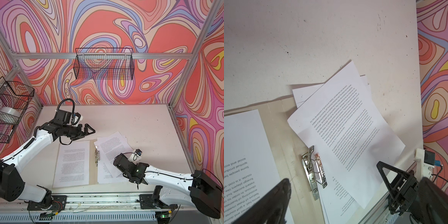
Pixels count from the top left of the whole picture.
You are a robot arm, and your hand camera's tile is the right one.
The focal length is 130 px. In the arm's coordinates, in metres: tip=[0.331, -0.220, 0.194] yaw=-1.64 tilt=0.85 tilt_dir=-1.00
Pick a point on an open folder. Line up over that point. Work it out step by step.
Open folder: pixel (276, 119)
Spot straight below the gripper: (282, 144)
Error right in the picture ~ -0.008 m
Error up in the picture ~ 0.043 m
Picture right, in the arm's axes = (cos(yaw), sin(yaw)) = (cos(-1.64), sin(-1.64)) = (-0.069, -0.998)
Picture up, in the arm's axes = (-sin(yaw), cos(yaw)) = (0.998, -0.069)
Move = error right * picture right + error up * picture up = -0.008 * (-0.069, -0.998) + 0.043 * (0.998, -0.069) = (0.043, 0.005) m
Target = tip + move = (0.331, -0.220) + (0.043, 0.005) = (0.374, -0.215) m
Length of the move = sqrt(0.043**2 + 0.005**2) = 0.043 m
Lined up to begin with (within 0.02 m)? 0.043 >= 0.02, so no
